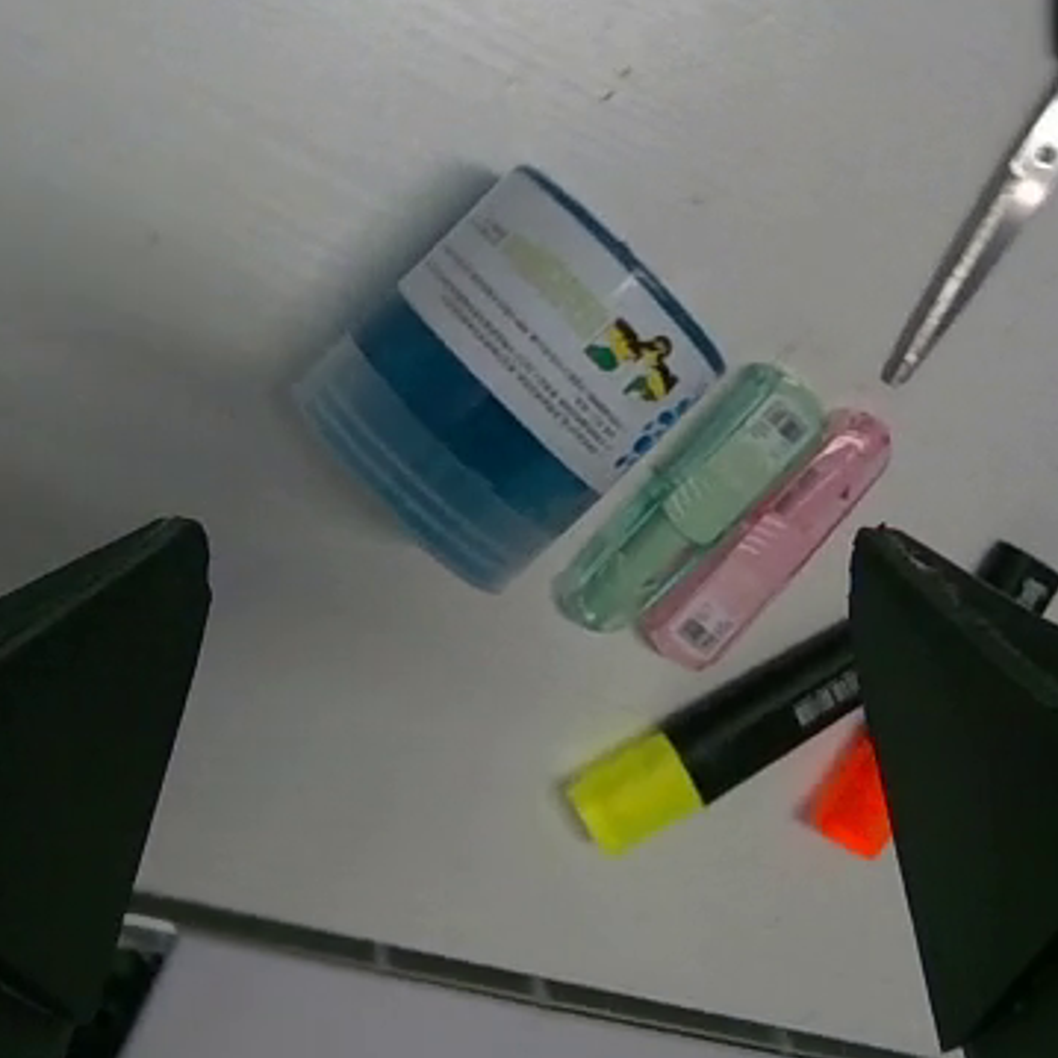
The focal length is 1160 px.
Teleop here, how wide is the green highlighter located at 758,428 so I can set the jaws, in centimeters? Just the number.
Answer:
2.5
What's the end-to-end length of the green highlighter located at 758,428, in centimeters? Just the number.
Answer:
8.7
Between the green highlighter located at 758,428 and the orange highlighter located at 844,811, what's the distance, in centimeters? Just the number.
Answer:
13.1
